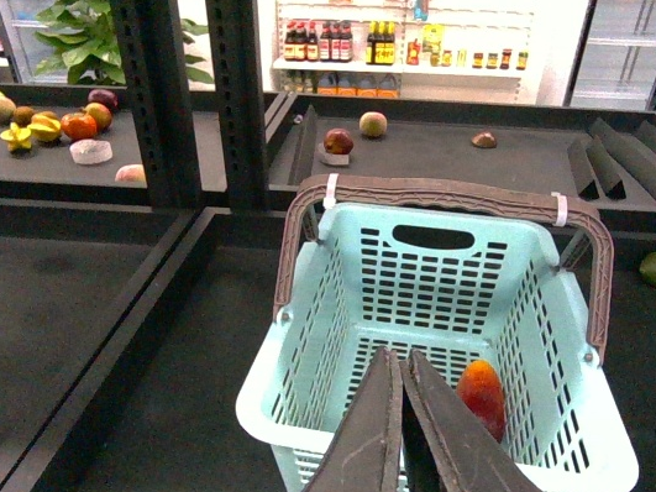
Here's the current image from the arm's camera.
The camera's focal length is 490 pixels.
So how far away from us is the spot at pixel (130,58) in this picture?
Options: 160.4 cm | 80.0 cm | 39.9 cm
80.0 cm
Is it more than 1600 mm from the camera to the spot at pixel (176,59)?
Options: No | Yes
No
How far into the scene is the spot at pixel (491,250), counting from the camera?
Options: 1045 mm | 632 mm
632 mm
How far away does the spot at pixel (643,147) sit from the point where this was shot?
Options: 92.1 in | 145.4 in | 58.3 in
58.3 in
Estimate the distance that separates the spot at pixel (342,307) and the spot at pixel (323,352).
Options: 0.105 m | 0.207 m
0.105 m
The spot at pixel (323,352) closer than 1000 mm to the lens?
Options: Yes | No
Yes
